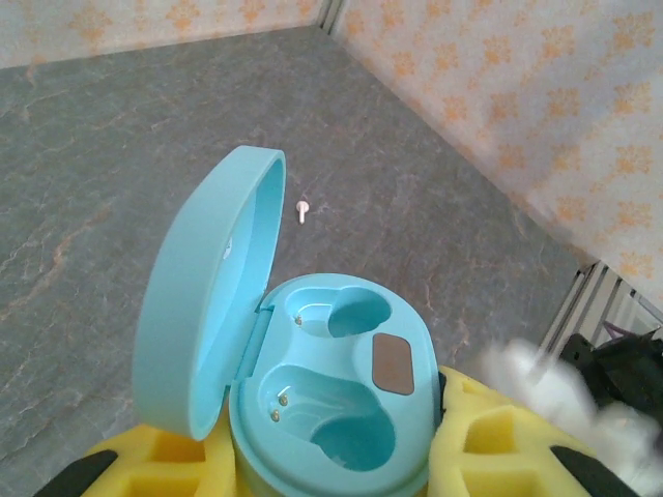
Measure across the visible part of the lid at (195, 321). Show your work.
Actual size ≈ 4.9 cm
Endpoints: (162, 427), (250, 147)
Size in the image = √((250 - 162)² + (427 - 147)²) = 294 px
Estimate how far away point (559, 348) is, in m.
0.58
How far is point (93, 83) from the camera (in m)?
0.54
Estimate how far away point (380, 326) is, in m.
0.09
